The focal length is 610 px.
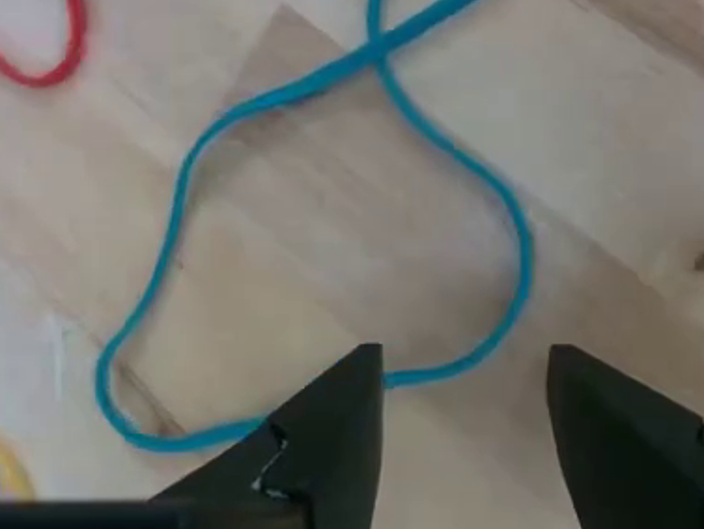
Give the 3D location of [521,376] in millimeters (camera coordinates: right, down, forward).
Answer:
(31, 21, 109)

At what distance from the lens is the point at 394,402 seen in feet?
0.394

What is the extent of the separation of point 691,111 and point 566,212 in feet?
0.085

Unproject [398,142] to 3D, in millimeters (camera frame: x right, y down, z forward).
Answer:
(9, -23, 116)

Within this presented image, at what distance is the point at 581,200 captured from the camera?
10.3 cm

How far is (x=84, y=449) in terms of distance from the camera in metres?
0.153

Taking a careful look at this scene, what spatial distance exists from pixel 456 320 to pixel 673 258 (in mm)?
40

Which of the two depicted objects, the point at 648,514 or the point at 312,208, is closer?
the point at 648,514

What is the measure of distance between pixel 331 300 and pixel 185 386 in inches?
1.63

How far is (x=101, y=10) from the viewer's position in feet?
0.461

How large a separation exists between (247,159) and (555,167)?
0.204 ft

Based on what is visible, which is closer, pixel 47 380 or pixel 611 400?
pixel 611 400

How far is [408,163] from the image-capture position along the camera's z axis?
11.5cm

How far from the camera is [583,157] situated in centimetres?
10.2

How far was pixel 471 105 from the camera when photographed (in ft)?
0.359

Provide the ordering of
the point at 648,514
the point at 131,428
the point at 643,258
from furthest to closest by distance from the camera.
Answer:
the point at 131,428 > the point at 643,258 > the point at 648,514

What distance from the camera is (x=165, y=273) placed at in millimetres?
140

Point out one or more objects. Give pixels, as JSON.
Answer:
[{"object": "blue band", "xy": [331, 221]}]
